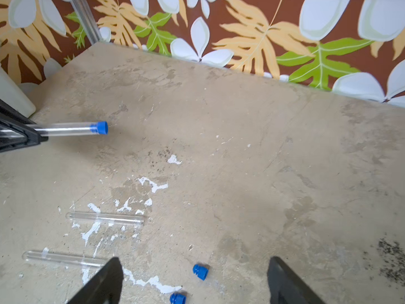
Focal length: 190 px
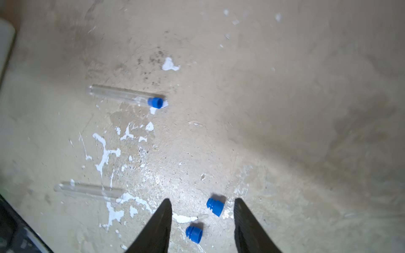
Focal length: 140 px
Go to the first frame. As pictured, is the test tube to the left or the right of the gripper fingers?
left
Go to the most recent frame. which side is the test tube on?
left
